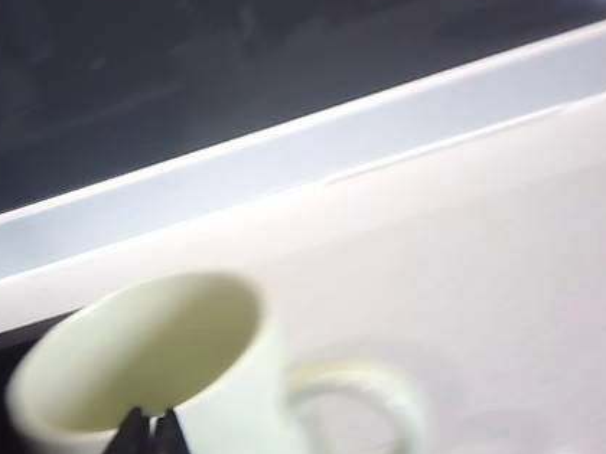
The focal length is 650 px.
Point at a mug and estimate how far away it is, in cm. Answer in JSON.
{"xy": [185, 342], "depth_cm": 24.3}
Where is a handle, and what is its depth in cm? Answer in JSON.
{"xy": [384, 386], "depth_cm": 18.3}
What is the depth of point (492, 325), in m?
0.305
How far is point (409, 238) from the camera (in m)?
0.406
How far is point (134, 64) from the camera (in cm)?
53.2
